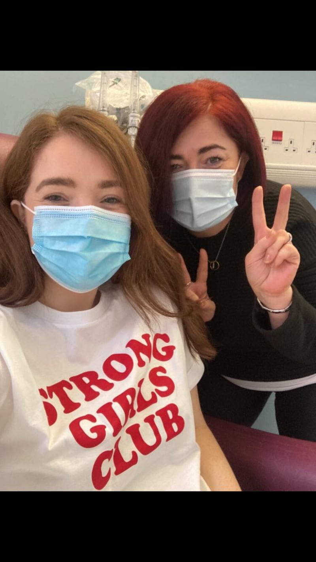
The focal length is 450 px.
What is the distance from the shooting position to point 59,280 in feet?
2.92

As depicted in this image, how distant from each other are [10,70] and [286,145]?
1.01 m

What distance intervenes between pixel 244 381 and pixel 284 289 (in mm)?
454

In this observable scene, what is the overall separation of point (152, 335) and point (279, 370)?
468 millimetres

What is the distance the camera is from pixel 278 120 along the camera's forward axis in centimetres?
169

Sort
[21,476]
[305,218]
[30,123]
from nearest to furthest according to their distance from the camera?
[21,476]
[30,123]
[305,218]

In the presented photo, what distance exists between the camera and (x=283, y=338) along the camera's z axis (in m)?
1.04

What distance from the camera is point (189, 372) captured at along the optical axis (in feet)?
3.42

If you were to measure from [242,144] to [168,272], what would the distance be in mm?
385

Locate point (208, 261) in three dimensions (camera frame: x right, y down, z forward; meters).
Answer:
(0.14, -0.05, 1.26)

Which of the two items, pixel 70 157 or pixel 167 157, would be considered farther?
pixel 167 157

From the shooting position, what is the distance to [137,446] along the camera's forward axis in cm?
89

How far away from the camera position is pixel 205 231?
125 cm

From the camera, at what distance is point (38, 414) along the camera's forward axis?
801 millimetres

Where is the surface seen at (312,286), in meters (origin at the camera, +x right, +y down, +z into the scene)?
(0.40, 0.01, 1.17)

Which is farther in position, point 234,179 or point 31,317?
point 234,179

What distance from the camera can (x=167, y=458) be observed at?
917 mm

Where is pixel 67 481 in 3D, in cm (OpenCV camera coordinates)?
(-16, 35, 80)

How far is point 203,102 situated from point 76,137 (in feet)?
1.20

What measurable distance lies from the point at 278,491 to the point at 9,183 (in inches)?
33.5

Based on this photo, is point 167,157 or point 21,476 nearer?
point 21,476

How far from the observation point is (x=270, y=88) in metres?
1.79

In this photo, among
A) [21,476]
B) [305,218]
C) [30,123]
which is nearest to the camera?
[21,476]
